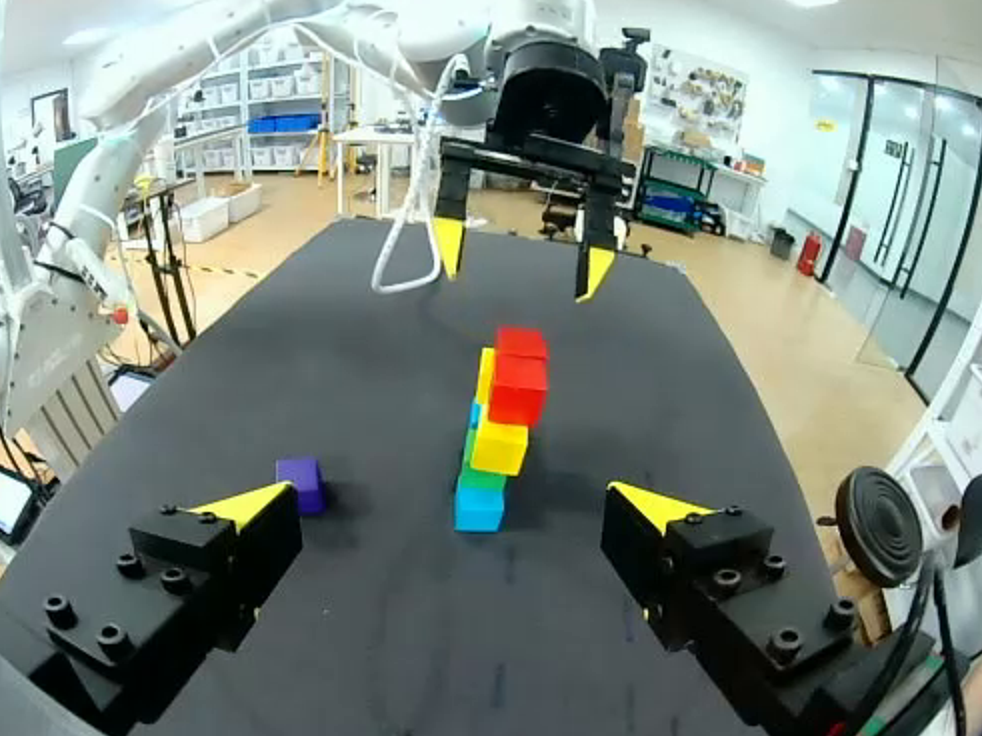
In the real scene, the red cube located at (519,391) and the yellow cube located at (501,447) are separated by 0.036m, point to point.
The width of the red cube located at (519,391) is 0.030m.
